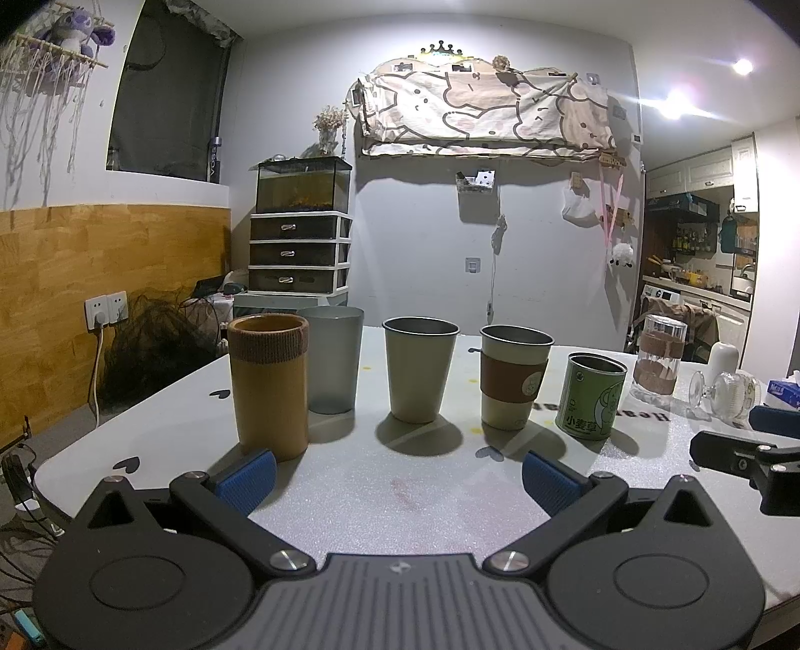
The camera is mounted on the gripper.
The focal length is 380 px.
camera depth of the frosted grey tumbler: 372 mm
length of the plain beige metal cup near (x=419, y=370): 113 mm
the plain beige metal cup near (x=419, y=370) grip opening: 60 mm
farther object (the bamboo cup near (x=268, y=385) | the brown sleeve): The brown sleeve
camera depth of the plain beige metal cup near (x=419, y=370): 357 mm
the white tabletop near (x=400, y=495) depth value: 268 mm
